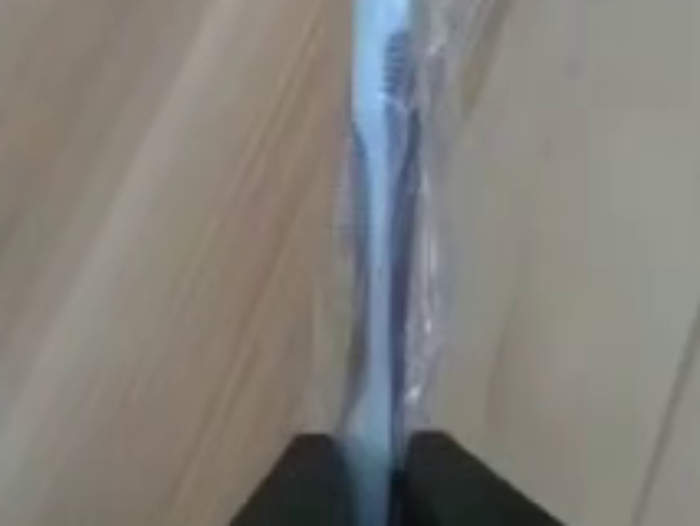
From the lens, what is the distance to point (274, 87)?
0.539ft

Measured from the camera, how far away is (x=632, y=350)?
16.4cm

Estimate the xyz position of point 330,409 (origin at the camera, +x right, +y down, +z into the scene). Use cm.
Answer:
(-0.3, 2.1, 15.3)

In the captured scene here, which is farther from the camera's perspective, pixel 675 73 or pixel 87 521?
pixel 675 73

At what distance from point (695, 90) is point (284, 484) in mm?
118

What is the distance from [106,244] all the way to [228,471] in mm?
37

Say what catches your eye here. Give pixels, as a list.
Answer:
- clear wrapper (402, 54)

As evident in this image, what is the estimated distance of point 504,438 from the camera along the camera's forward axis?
0.156 m

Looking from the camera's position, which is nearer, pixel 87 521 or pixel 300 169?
pixel 87 521

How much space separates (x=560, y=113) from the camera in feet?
0.567

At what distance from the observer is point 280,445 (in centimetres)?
14.9

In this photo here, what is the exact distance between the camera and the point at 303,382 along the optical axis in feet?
0.501

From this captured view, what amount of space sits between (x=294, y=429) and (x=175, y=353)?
20 mm

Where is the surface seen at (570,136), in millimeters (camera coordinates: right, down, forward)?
(35, -20, 172)

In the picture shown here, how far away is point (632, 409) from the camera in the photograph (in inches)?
6.35

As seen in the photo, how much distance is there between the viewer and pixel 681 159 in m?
0.175

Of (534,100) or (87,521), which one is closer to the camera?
(87,521)
